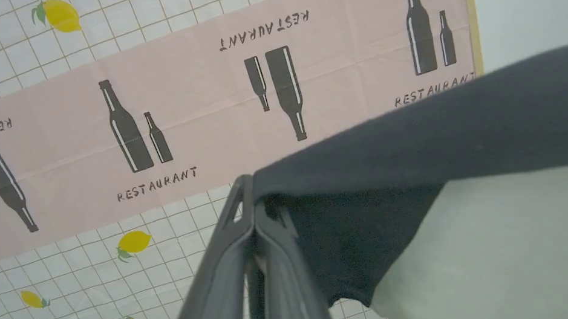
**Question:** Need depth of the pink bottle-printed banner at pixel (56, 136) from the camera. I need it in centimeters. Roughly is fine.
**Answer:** Roughly 51 cm.

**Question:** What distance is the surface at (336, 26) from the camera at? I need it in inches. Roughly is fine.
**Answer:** Roughly 22 in.

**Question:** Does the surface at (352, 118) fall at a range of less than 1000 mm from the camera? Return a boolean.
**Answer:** True

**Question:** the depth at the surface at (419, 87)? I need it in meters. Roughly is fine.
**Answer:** Roughly 0.63 m.

